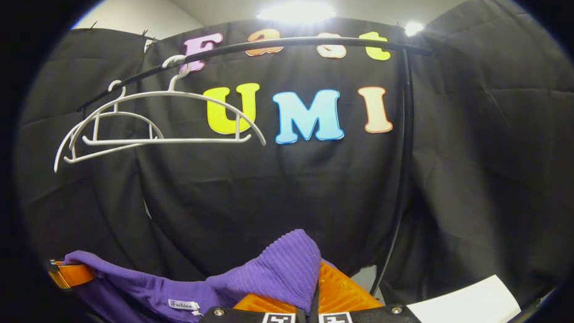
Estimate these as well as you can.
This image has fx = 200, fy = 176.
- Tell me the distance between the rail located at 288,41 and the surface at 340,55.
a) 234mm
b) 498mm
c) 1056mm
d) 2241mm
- c
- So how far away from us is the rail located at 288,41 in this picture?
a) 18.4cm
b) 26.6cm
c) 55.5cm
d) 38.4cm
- b
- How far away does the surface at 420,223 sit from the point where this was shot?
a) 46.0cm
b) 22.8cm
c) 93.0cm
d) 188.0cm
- c
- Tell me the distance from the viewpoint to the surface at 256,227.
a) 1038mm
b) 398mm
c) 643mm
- a
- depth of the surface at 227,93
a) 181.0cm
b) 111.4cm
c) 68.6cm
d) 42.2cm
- b
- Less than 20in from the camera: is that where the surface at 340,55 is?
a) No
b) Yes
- a
